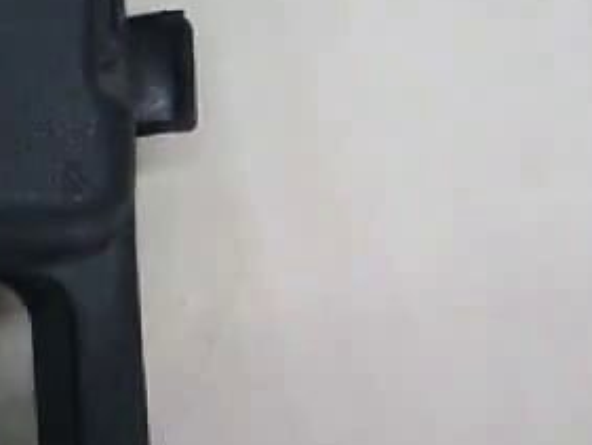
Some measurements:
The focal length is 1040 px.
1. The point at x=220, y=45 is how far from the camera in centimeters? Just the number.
28.5
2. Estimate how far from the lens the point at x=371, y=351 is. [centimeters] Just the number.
30.3
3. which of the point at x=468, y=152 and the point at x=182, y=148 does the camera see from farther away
point at x=468, y=152
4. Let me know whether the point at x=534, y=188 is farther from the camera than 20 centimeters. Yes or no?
Yes
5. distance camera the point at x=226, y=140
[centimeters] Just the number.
28.4
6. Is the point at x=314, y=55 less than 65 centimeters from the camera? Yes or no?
Yes
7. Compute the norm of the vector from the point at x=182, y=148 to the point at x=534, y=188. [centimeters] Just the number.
12.1
